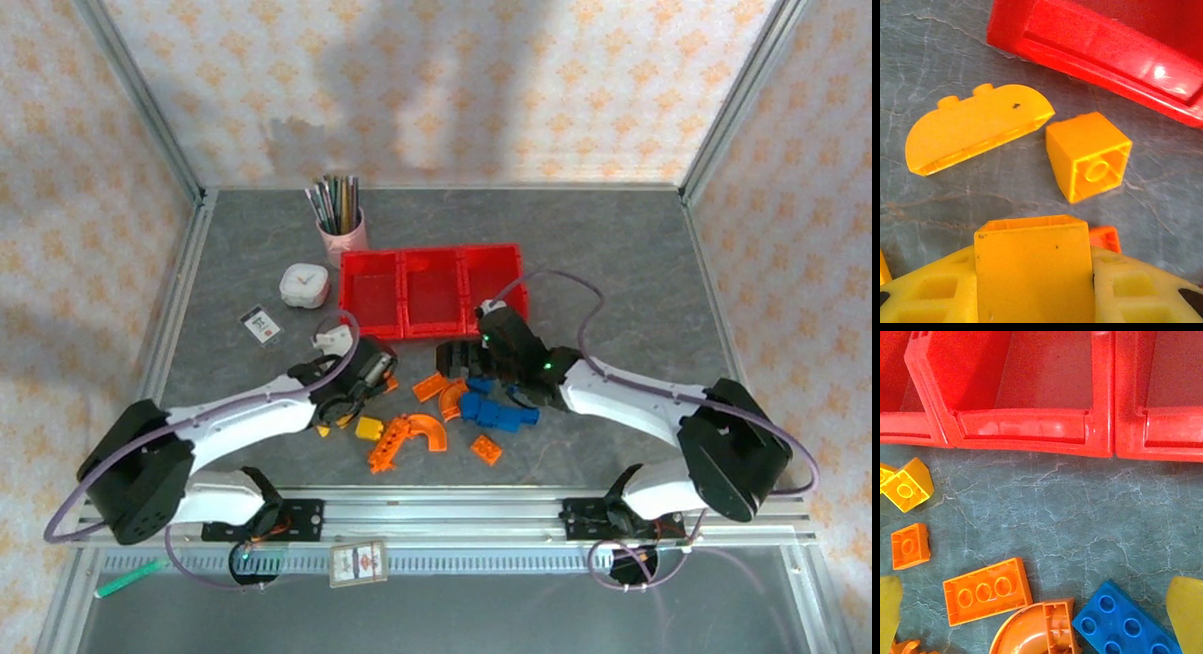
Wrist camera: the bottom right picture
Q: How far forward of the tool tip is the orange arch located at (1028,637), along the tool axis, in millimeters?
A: roughly 38 mm
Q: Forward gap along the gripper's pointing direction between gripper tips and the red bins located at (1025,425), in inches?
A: roughly 3.9 in
